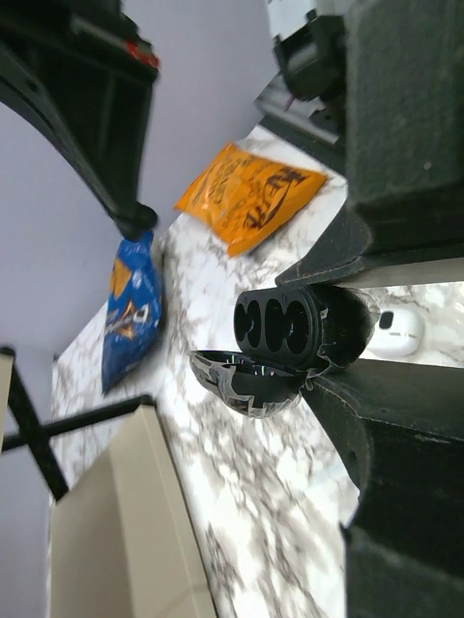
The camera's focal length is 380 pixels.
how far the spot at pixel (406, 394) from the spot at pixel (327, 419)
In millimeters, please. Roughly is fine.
About 21 millimetres.
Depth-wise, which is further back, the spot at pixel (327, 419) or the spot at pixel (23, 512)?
The spot at pixel (23, 512).
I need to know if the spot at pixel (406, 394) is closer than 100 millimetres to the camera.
Yes.
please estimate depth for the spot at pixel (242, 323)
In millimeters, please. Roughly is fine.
About 143 millimetres.
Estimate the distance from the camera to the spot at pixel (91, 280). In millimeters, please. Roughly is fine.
About 858 millimetres.
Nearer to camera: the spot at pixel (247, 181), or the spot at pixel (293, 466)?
The spot at pixel (293, 466).
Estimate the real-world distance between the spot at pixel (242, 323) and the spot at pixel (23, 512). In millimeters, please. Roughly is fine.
About 658 millimetres.
